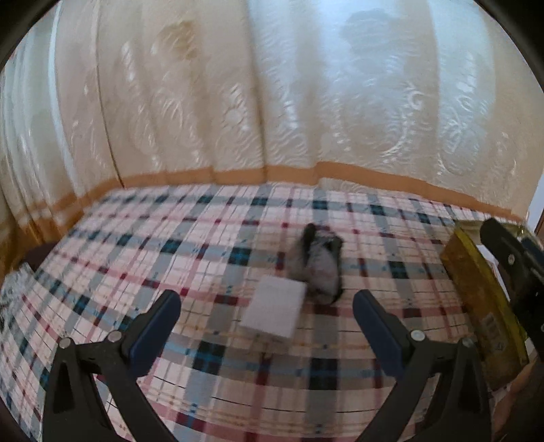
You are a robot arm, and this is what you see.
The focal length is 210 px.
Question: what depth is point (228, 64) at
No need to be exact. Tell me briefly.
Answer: Roughly 21 cm.

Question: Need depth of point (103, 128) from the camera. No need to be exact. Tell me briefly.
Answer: About 28 cm from the camera.

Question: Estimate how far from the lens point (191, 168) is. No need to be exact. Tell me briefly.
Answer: Its depth is about 33 cm.

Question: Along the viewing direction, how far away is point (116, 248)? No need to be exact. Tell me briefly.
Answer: 22 cm, roughly.

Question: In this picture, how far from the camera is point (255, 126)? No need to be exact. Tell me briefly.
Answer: Looks like 27 cm.

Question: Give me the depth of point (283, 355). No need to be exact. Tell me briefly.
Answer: 13 cm or so.

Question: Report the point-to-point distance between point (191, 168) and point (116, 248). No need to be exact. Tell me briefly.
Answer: 18 cm

